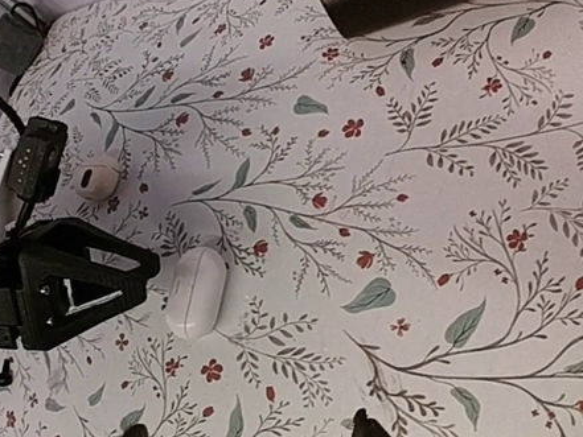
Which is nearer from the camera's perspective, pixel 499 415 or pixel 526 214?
pixel 499 415

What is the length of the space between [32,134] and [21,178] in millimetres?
29

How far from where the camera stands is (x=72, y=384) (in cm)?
34.6

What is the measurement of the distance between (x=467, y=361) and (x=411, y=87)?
7.64 inches

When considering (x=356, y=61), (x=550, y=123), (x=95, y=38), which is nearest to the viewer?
(x=550, y=123)

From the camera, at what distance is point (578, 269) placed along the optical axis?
22.5 centimetres

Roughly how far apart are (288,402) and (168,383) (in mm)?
97

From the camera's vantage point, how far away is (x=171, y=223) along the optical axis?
0.366m

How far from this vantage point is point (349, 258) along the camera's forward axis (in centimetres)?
29.0

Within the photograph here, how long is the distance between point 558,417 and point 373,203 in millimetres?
177

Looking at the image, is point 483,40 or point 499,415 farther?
point 483,40

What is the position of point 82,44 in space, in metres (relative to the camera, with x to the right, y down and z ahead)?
(-0.302, -0.257, 0.577)

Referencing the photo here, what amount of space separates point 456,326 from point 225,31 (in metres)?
0.357

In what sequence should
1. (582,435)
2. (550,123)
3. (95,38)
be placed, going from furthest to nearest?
(95,38), (550,123), (582,435)

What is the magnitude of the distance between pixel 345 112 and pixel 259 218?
0.102 metres

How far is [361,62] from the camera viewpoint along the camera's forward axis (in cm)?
34.5

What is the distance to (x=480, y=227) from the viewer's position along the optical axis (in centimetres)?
26.0

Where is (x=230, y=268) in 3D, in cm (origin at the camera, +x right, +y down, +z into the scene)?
(-4.4, 3.7, 32.5)

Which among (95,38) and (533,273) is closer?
(533,273)

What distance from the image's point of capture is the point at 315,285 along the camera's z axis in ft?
0.959

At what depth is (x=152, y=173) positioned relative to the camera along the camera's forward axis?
1.306ft

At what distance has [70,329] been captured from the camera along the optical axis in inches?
9.79

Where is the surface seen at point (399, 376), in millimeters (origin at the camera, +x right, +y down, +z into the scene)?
(64, 92, 248)
